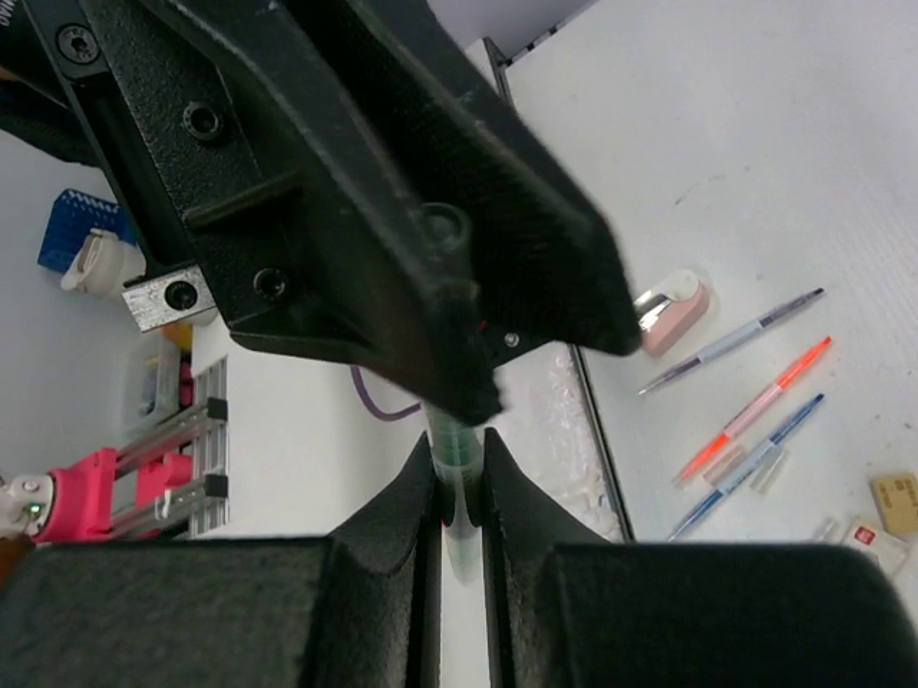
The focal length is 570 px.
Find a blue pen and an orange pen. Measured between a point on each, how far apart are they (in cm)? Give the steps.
Blue pen: pixel (766, 447), depth ≈ 37.5 cm
Orange pen: pixel (760, 404), depth ≈ 38.3 cm
Gap across the image ≈ 2.8 cm
Depth gap = 38.3 - 37.5 = 0.8 cm
Straight-line distance = sqrt(gap across the image^2 + depth gap^2) = sqrt(2.8^2 + 0.8^2) = 2.9 cm
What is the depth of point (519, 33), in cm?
65.0
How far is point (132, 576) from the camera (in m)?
0.03
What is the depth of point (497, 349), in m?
0.53
